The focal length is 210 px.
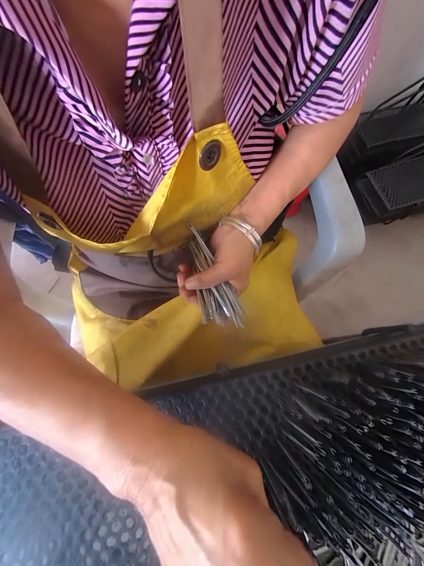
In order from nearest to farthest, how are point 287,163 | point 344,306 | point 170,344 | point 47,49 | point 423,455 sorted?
point 47,49 → point 423,455 → point 287,163 → point 170,344 → point 344,306

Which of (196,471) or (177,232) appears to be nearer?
(196,471)

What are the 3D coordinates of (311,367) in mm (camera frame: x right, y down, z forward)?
(100, 85, 216)

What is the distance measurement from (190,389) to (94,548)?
131mm

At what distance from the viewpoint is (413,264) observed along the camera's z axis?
2.948 ft

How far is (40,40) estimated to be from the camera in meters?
0.103

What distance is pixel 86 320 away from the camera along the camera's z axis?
13.81 inches

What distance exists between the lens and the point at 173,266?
0.311 meters

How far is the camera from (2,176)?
6.62 inches

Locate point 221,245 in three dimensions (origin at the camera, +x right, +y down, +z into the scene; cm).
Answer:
(1.1, -4.4, 25.3)

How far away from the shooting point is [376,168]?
2.044 feet

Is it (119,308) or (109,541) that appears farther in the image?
(119,308)

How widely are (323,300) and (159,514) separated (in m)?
0.925

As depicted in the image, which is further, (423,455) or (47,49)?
(423,455)

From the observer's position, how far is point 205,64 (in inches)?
5.06

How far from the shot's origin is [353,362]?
0.217 m

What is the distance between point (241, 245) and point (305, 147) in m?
0.142

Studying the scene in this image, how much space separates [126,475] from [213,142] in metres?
0.242

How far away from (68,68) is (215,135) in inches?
3.89

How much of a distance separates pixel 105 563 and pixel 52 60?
0.333 meters

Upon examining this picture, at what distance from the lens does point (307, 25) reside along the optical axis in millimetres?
162

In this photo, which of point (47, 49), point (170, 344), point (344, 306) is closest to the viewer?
point (47, 49)

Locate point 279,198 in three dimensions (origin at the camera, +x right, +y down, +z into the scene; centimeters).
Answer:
(8.2, -10.2, 25.9)
